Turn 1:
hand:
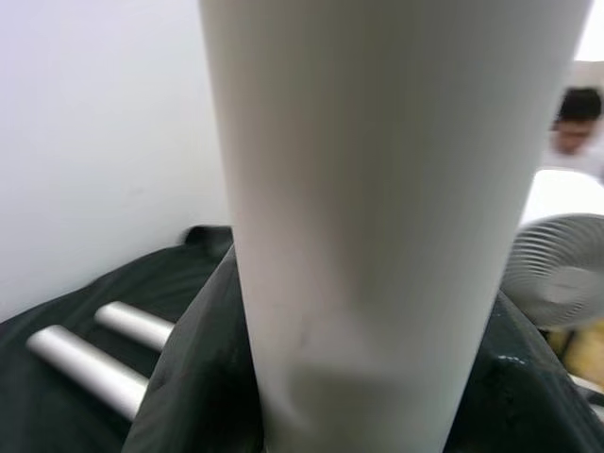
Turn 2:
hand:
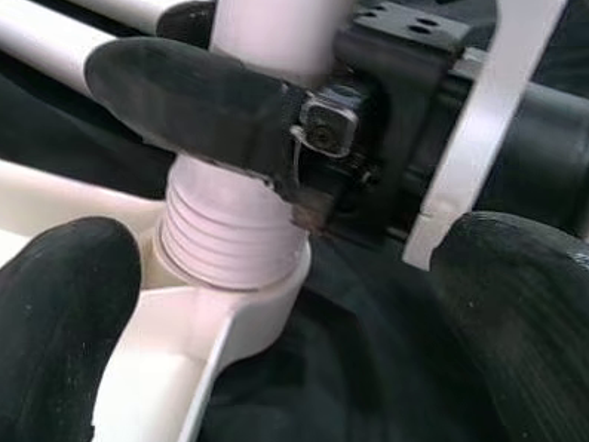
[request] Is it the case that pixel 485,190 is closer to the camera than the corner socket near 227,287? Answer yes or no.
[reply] yes
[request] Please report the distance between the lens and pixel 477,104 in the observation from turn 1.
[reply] 4.7cm
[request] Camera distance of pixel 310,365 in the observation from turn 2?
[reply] 24.2cm
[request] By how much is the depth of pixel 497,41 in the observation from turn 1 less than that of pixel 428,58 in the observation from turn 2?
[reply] 9.6cm
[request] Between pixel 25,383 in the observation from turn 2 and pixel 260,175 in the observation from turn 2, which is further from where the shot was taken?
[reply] pixel 260,175 in the observation from turn 2
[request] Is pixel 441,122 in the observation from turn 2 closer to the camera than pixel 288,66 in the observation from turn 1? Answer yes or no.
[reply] no
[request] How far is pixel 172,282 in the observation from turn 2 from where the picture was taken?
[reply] 20.9cm
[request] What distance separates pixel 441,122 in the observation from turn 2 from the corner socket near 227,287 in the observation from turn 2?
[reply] 9.6cm
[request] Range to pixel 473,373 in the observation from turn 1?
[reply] 6.3cm
